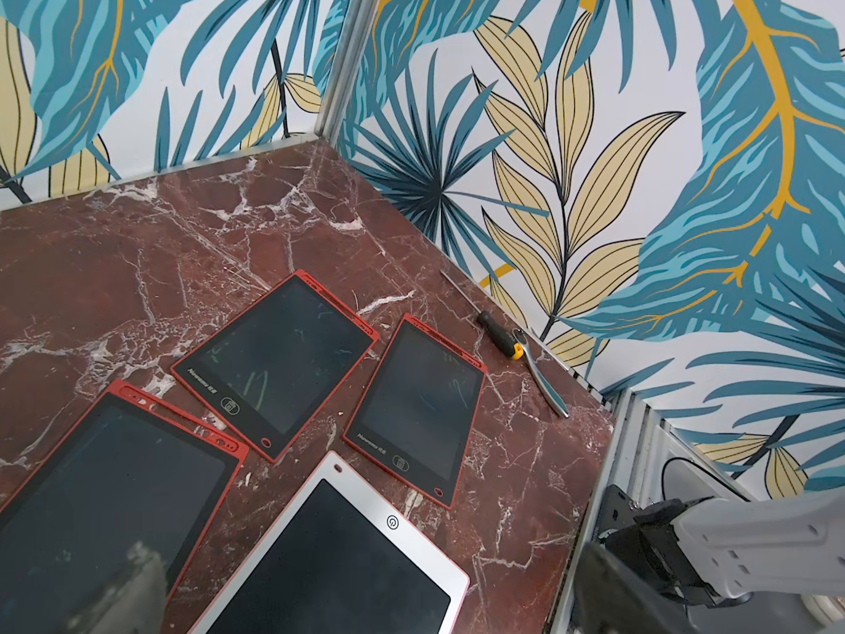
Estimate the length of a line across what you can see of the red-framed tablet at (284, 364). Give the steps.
Real size ≈ 14.5 cm
Edge pixels: (231, 319), (326, 400)
Size in the image = √((326 − 231)² + (400 − 319)²) = 125 px
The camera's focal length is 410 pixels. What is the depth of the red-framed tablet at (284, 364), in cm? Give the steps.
Depth = focal length × real size ÷ size in the image = 410 × 14.5 ÷ 125 = 47.6 cm
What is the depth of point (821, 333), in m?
0.535
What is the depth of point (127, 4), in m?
0.451
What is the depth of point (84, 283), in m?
0.449
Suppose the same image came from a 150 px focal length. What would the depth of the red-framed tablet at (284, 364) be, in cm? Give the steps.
Depth = focal length × real size ÷ size in the image = 150 × 14.5 ÷ 125 = 17.4 cm
